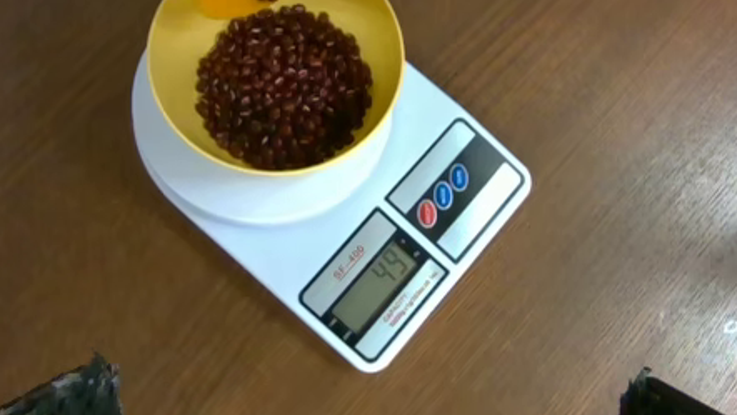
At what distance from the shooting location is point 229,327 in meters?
0.311

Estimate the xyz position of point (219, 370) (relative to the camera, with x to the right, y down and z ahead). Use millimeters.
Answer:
(-84, 92, 306)

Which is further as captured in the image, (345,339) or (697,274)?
(697,274)

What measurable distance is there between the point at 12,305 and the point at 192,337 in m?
0.103

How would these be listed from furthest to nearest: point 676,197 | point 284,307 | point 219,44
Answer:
1. point 676,197
2. point 284,307
3. point 219,44

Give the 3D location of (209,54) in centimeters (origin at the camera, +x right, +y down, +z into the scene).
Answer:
(-8.6, -8.3, 29.4)

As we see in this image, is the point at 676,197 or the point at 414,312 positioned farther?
the point at 676,197

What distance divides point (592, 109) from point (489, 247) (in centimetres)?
11.7

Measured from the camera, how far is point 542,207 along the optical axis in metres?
0.336

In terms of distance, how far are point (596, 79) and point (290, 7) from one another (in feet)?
0.667

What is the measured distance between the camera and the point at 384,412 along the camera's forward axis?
0.306 metres

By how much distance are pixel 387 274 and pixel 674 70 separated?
0.795 ft

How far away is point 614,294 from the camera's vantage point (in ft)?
1.074

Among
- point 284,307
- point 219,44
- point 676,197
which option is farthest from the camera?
point 676,197

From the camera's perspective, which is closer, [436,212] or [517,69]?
[436,212]

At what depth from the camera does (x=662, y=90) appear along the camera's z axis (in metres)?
0.357

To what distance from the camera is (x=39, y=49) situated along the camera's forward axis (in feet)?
1.115

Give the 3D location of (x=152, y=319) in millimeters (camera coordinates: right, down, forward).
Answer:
(-123, 64, 310)

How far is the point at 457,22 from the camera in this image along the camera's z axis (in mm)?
359

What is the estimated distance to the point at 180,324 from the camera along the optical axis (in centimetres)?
31.0

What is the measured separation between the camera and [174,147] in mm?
290

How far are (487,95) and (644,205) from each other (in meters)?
0.122

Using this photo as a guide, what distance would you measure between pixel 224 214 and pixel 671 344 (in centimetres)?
27.4
